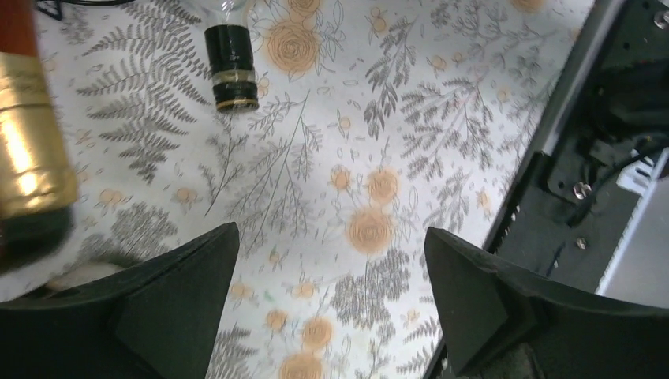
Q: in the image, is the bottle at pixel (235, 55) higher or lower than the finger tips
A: higher
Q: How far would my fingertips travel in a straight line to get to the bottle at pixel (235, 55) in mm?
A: 140 millimeters
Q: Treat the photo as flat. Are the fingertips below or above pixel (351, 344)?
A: above
